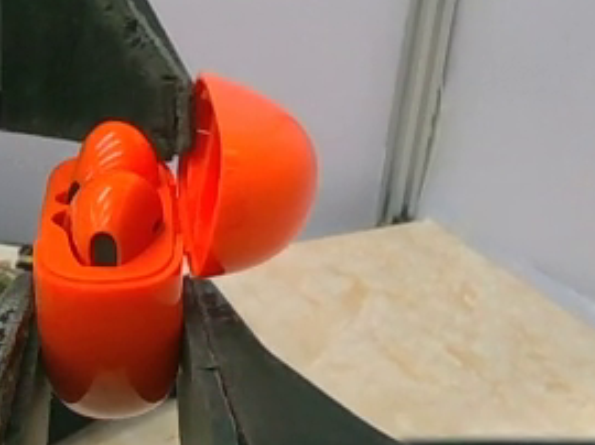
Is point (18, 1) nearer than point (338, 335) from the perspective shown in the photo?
Yes

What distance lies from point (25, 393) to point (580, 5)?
2.421ft

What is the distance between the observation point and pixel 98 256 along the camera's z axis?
0.11 meters

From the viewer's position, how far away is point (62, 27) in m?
0.16

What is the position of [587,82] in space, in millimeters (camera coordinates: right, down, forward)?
(240, -119, 771)

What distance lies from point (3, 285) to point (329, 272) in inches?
12.21

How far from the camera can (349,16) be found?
2.792 ft

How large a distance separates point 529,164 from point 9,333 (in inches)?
30.52

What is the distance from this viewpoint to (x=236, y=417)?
0.289 ft

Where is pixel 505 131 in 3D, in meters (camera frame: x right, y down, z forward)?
(0.193, -0.088, 0.858)

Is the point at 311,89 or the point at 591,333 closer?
the point at 591,333

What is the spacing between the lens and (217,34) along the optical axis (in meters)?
0.78

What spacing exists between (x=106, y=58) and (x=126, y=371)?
0.07m

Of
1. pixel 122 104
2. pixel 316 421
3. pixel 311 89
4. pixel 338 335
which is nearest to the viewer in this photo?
pixel 316 421

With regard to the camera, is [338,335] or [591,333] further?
[591,333]

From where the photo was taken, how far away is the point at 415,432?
0.62 metres

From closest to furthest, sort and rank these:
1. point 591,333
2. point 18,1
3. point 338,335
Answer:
point 18,1
point 338,335
point 591,333

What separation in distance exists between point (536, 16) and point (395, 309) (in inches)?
11.42

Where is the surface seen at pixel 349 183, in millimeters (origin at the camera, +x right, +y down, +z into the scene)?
(52, -42, 943)

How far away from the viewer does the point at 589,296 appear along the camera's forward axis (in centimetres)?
80.9

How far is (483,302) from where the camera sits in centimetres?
79.2

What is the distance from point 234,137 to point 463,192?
827 millimetres

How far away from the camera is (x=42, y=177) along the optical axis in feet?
2.44
